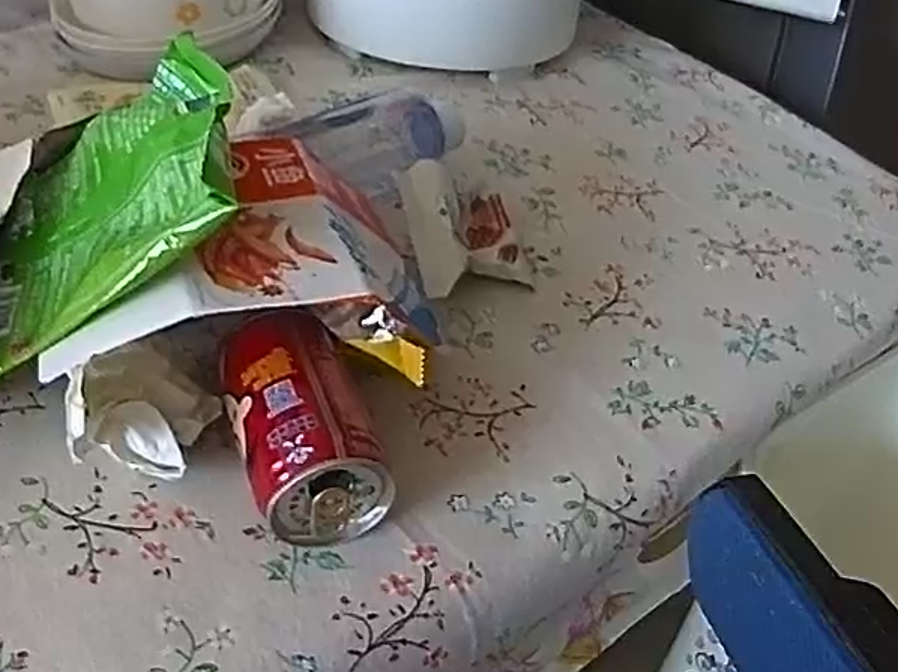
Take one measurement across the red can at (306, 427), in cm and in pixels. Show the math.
Actual span ≈ 4.8 cm
Edges: (242, 449), (366, 408)
Apparent span = √((366 − 242)² + (449 − 408)²) = 131 px
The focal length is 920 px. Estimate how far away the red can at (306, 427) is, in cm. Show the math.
Distance = focal length × actual span ÷ apparent span = 920 × 4.8 ÷ 131 = 33.7 cm
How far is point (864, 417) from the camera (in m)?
0.500
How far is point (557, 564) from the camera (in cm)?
33.6
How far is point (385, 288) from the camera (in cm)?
37.0
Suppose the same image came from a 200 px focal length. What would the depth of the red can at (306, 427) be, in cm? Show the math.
Distance = focal length × actual span ÷ apparent span = 200 × 4.8 ÷ 131 = 7.3 cm
